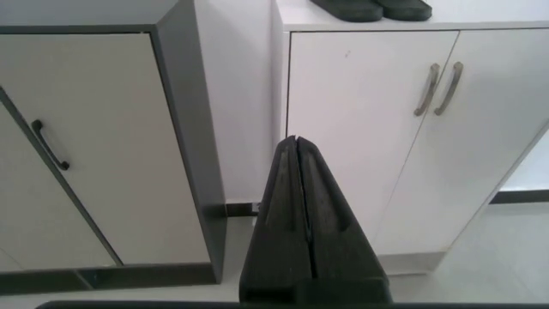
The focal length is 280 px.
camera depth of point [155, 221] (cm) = 53.8
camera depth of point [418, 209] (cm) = 55.8
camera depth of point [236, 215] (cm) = 90.7
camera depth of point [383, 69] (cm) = 34.7
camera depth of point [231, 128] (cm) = 67.6
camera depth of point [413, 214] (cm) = 56.9
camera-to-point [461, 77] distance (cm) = 36.2
